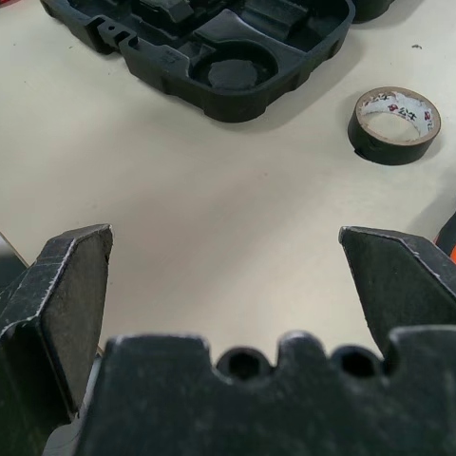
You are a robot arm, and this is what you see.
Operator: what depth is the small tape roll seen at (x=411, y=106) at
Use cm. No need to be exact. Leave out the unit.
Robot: 25
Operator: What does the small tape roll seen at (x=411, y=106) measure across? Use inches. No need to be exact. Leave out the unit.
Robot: 2
